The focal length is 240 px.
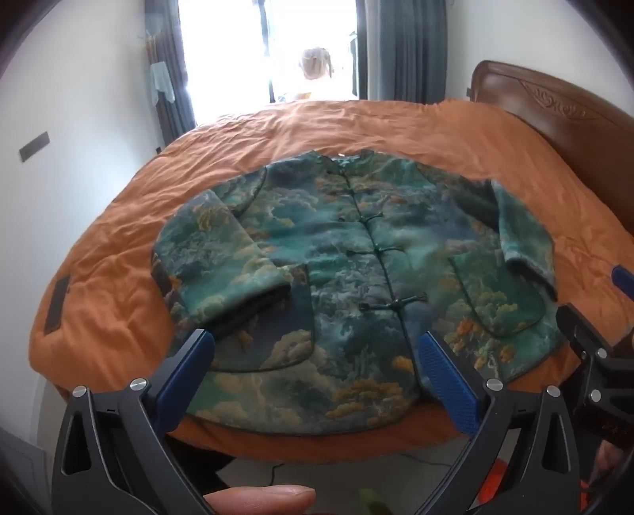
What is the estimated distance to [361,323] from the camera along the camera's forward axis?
0.238 metres

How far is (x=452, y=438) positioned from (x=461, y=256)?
23.6 centimetres

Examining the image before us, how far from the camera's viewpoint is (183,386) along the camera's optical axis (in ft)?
0.230

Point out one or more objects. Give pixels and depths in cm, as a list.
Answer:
- orange bed (356, 127): 82.2 cm
- green patterned jacket (348, 269): 29.8 cm

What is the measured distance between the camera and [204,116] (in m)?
2.179

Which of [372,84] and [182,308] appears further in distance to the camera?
[372,84]

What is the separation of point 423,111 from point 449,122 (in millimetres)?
267

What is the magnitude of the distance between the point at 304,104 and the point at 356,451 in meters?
1.464

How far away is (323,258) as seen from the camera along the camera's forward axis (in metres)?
0.315

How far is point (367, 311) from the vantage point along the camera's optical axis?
248 mm

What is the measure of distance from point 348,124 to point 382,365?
90.4 cm

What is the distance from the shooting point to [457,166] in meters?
0.593

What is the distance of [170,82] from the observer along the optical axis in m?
1.501

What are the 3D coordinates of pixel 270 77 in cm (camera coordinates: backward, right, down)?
(-197.3, -47.6, -191.8)

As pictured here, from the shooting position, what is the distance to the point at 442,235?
1.122ft

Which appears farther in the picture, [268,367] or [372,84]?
[372,84]

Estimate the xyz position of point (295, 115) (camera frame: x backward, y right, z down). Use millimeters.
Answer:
(-978, -94, -674)

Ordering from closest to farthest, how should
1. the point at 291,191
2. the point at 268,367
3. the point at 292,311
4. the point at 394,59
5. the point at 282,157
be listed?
the point at 268,367, the point at 292,311, the point at 291,191, the point at 282,157, the point at 394,59
